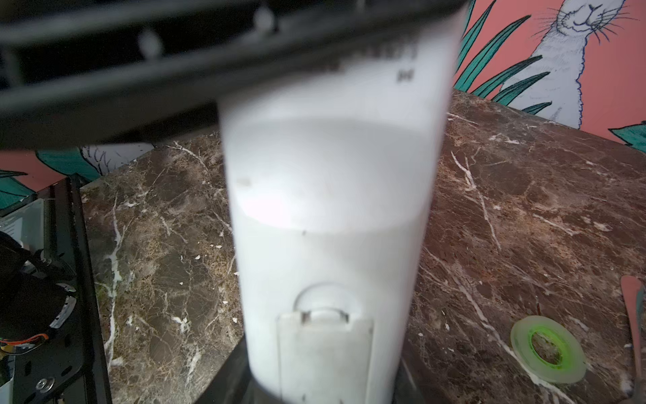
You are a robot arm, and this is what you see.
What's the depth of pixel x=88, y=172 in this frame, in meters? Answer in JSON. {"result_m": 0.499}
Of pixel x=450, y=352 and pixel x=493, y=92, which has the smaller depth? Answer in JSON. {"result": "pixel x=450, y=352"}
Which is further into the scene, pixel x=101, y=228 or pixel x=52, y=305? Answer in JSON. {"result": "pixel x=101, y=228"}
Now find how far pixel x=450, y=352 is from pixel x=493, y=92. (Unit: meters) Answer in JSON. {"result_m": 0.489}
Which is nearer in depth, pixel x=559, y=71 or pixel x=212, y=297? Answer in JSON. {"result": "pixel x=212, y=297"}
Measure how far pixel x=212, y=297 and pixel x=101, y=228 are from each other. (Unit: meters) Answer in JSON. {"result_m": 0.263}
